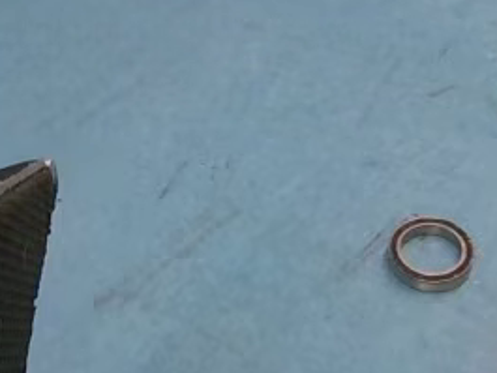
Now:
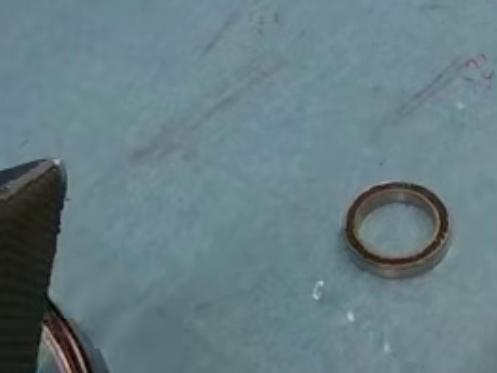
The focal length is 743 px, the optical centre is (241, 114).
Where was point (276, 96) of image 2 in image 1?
[229, 248]
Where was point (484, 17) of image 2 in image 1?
[417, 177]
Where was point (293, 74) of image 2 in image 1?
[245, 225]
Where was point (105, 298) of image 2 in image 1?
out of view
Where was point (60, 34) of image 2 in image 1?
hidden
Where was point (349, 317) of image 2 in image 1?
out of view
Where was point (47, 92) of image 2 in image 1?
hidden
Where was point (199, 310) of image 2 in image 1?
out of view
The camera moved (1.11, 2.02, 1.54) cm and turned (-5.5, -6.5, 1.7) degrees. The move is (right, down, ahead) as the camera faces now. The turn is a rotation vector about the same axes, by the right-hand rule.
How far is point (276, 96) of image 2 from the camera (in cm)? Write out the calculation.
In image 1: (229, 248)
Lens distortion: small
Corrected for the turn = (229, 248) rotated by (5.5, 6.5, -1.7) degrees = (316, 175)
Disparity in y = 175 - 96 = 79 px
Pixels from centre = 175 - 114 = 61 px
Depth = (focal length · move down - pixels from centre · move ahead) / disparity = (743 · 2.02 - 61 · 1.54) / 79 = (1500.86 - 93.94) / 79 = 1406.92 / 79 = 17.8 cm
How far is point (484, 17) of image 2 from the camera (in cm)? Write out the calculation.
In image 1: (417, 177)
Lens distortion: small
Corrected for the turn = (417, 177) rotated by (5.5, 6.5, -1.7) degrees = (509, 100)
Disparity in y = 100 - 17 = 83 px
Pixels from centre = 100 - 114 = -14 px
Depth = (focal length · move down - pixels from centre · move ahead) / disparity = (743 · 2.02 - (-14) · 1.54) / 83 = (1500.86 - (-21.56)) / 83 = 1522.42 / 83 = 18.3 cm
